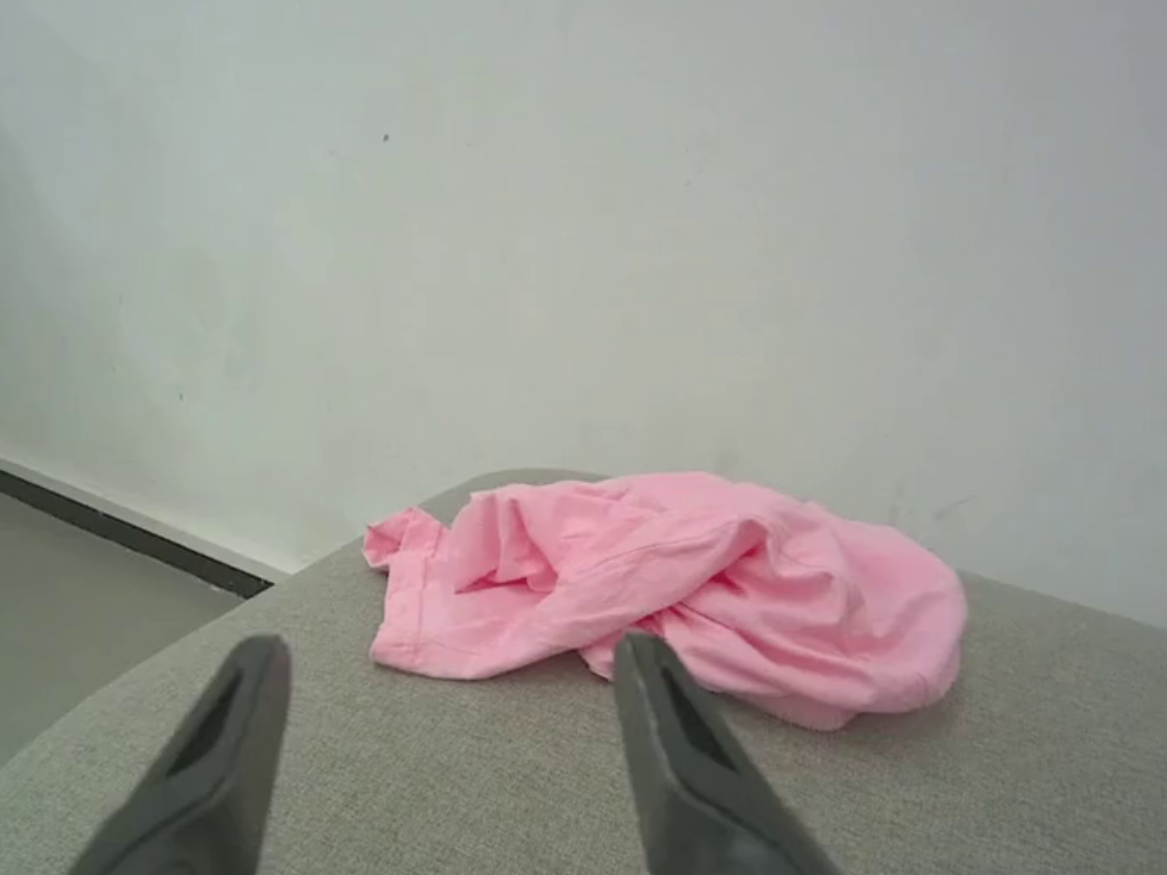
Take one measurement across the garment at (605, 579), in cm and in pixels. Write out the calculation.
Real size: about 30.1 cm
Edge pixels: (365, 547), (966, 629)
Size in pixels = sqrt((966 - 365)^2 + (629 - 547)^2) = 607 px
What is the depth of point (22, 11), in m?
0.963
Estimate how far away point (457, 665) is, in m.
0.369
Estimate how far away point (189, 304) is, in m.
1.003
